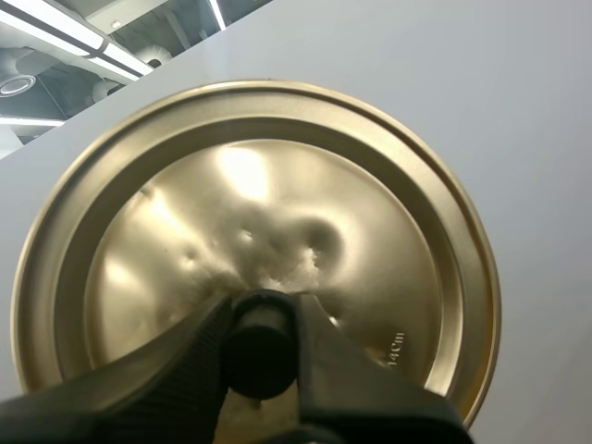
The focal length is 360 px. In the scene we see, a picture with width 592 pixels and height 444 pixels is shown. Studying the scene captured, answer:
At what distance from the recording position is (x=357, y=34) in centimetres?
39.8

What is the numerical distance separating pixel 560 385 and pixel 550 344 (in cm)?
6.0

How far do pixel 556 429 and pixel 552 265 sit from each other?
223 millimetres

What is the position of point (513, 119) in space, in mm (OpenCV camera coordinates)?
(230, -111, 389)

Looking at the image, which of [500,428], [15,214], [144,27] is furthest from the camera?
[144,27]

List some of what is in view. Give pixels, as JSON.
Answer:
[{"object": "lid", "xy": [278, 204]}]

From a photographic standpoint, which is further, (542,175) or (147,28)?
(147,28)

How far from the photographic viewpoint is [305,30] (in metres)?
0.400

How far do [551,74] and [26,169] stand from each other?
0.587 metres

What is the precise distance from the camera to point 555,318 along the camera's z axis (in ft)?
1.398

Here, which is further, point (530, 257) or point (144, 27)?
point (144, 27)

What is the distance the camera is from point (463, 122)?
390 mm

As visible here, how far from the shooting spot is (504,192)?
39.1 cm

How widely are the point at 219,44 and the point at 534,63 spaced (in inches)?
13.70

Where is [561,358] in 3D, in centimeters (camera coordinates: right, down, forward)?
(32.0, 17.0, 43.9)

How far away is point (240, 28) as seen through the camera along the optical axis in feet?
1.317

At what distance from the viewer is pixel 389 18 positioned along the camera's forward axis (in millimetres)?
399

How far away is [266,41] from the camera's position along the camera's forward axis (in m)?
0.399
